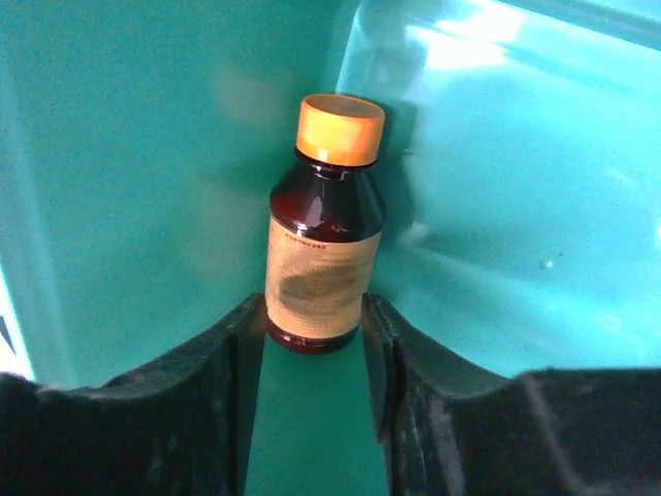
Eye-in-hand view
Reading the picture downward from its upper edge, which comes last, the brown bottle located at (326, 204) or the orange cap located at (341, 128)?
The brown bottle
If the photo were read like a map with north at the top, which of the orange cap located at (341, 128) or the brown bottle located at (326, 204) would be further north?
The orange cap
